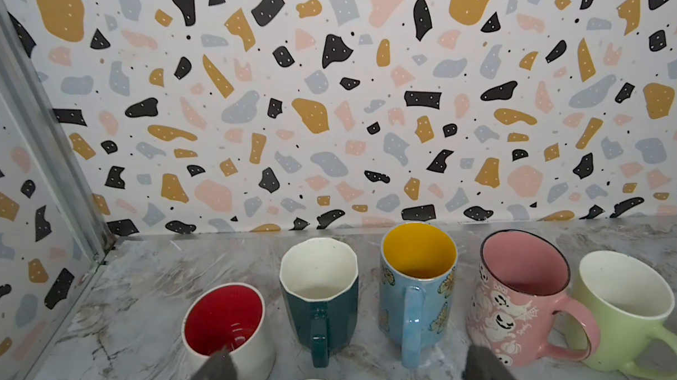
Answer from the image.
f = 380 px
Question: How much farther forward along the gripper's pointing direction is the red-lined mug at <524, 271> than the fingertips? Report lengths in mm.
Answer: 266 millimetres

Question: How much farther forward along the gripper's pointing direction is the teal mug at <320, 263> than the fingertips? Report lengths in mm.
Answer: 274 millimetres

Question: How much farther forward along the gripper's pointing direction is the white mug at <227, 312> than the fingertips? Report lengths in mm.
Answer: 248 millimetres

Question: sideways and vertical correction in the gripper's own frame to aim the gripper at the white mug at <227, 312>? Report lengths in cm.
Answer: left 13.8 centimetres and down 24.9 centimetres

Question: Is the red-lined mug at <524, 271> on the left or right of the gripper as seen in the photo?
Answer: right

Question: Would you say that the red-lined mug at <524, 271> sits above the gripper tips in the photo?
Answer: yes

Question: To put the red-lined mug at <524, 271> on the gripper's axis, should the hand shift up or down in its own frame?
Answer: down

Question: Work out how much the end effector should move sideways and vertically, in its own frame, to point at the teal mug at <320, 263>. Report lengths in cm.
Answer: left 3.3 centimetres and down 20.6 centimetres

